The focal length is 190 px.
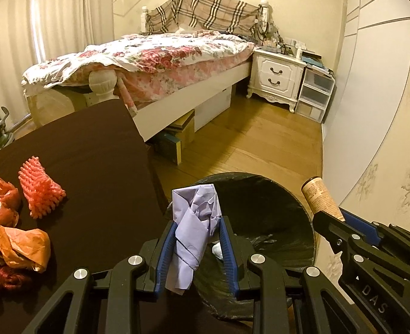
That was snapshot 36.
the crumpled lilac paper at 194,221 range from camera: 11.1 cm.
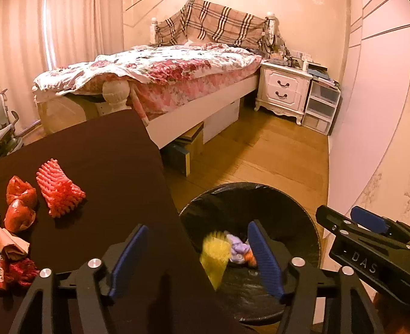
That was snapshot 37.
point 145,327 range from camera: 8.7 cm.
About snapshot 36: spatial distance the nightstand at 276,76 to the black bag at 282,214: 166.9 cm.
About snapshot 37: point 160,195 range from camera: 18.5 cm.
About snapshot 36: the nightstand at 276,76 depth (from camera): 157.3 cm.
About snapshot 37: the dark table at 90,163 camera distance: 22.7 cm.
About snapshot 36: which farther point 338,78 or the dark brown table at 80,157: Point 338,78.
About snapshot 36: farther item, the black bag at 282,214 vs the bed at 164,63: The bed.
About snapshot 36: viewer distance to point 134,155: 20.7 cm.
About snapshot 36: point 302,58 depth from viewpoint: 143.8 cm.
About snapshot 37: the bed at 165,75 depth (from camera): 66.5 cm.
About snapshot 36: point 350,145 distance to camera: 68.6 cm.
